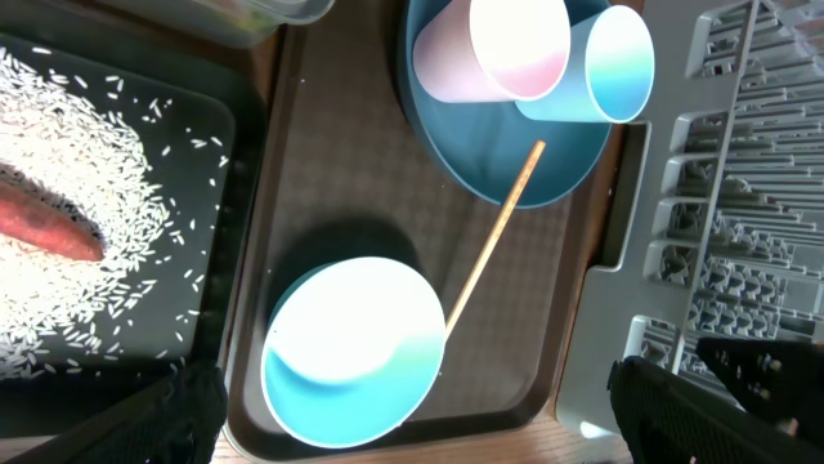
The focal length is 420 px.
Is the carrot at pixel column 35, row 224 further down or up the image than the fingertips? Up
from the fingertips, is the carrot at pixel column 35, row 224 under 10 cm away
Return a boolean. False
